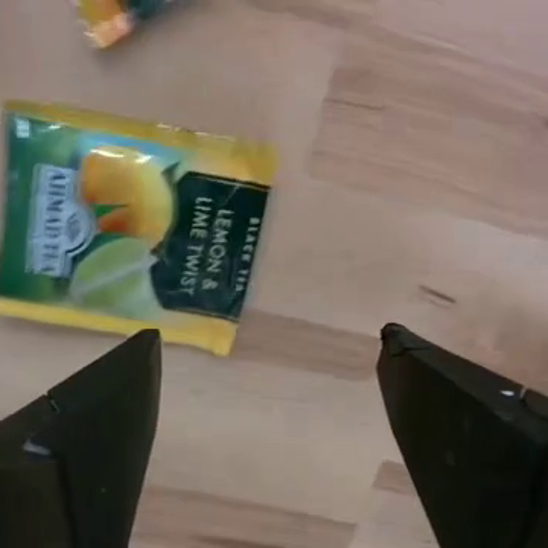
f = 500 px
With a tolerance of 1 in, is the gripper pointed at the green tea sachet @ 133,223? No.
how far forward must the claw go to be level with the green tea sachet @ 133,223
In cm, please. Roughly 4.8 cm.
